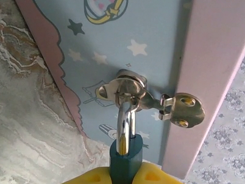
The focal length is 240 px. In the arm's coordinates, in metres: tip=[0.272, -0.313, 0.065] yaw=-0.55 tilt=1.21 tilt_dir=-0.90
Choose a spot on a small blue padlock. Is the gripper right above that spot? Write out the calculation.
Small blue padlock: pixel (125, 164)
Where the gripper would land: (17, 140)
Gap right in the image: about -0.002 m
Gap up in the image: about 0.018 m, after correcting for the viewing angle (in raw pixels, the point is below the landing spot)
Image right, in the arm's axes = (cos(yaw), sin(yaw)) = (cos(-0.55), sin(-0.55)) = (0.853, -0.523)
Image up, in the arm's axes = (-sin(yaw), cos(yaw)) = (0.523, 0.853)
Move = gap right * image right + gap up * image up = -0.002 * (0.853, -0.523) + 0.018 * (0.523, 0.853) = (0.008, 0.016) m
Goal = tip + move = (0.272, -0.313) + (0.008, 0.016) = (0.280, -0.297) m
Length of the move = sqrt(0.008^2 + 0.016^2) = 0.018 m
Lined up (within 0.02 m)? 0.018 < 0.02, so yes
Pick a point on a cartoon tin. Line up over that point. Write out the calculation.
Cartoon tin: pixel (150, 18)
Where the gripper would land: (17, 140)
Gap right in the image: about 0.019 m
Gap up in the image: about 0.060 m
Image right, in the arm's axes = (cos(yaw), sin(yaw)) = (cos(-0.55), sin(-0.55)) = (0.853, -0.523)
Image up, in the arm's axes = (-sin(yaw), cos(yaw)) = (0.523, 0.853)
Move = gap right * image right + gap up * image up = 0.019 * (0.853, -0.523) + 0.060 * (0.523, 0.853) = (0.048, 0.041) m
Goal = tip + move = (0.272, -0.313) + (0.048, 0.041) = (0.320, -0.272) m
Length of the move = sqrt(0.048^2 + 0.041^2) = 0.063 m
Lined up before moving (within 0.02 m)? 0.063 >= 0.02, so no
